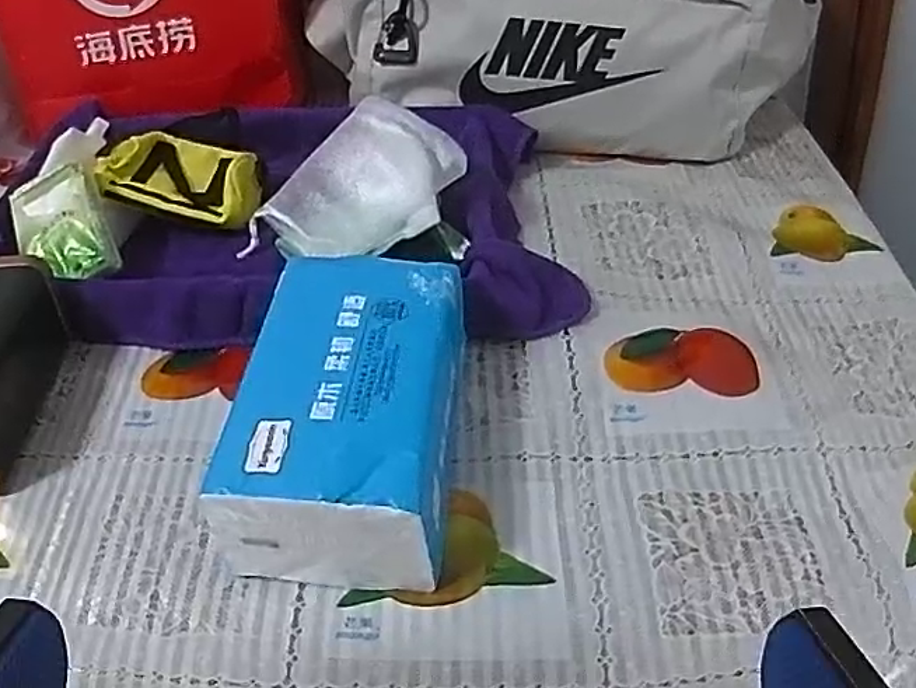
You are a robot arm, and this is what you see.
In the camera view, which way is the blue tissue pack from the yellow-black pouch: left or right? right
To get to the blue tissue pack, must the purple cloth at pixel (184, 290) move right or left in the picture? right
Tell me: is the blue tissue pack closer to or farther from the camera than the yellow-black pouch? closer
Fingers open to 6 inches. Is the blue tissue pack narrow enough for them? Yes.
